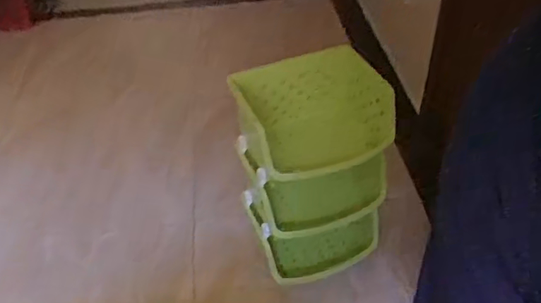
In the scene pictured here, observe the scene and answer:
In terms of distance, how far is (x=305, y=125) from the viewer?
1530mm

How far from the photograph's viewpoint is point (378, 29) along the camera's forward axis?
123.6 cm

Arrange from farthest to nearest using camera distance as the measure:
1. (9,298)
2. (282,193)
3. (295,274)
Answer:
(9,298), (295,274), (282,193)

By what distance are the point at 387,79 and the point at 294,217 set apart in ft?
1.583

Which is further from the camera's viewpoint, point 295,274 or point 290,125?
point 295,274

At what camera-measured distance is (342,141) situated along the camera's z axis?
1514mm

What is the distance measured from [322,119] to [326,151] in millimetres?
95

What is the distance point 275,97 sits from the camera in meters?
1.488

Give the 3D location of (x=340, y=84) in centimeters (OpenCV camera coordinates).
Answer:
(19.8, -19.0, 148.8)

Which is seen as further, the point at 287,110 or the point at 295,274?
the point at 295,274

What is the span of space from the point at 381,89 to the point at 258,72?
33.2cm

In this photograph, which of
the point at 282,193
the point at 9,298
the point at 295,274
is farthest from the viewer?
the point at 9,298

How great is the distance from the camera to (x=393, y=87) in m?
1.402

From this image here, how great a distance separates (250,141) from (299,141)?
0.146m

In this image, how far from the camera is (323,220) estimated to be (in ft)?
5.248

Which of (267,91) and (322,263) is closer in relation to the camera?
(267,91)

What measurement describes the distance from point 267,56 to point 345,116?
1.149 meters

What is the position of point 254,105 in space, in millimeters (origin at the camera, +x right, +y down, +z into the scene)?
(-44, -129, 1476)

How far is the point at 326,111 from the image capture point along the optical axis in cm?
151.9

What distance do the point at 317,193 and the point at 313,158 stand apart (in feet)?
0.337

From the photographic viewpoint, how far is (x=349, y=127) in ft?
4.940

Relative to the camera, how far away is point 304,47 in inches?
115.14

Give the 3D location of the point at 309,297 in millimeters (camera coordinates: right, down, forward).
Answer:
(130, 483, 1752)
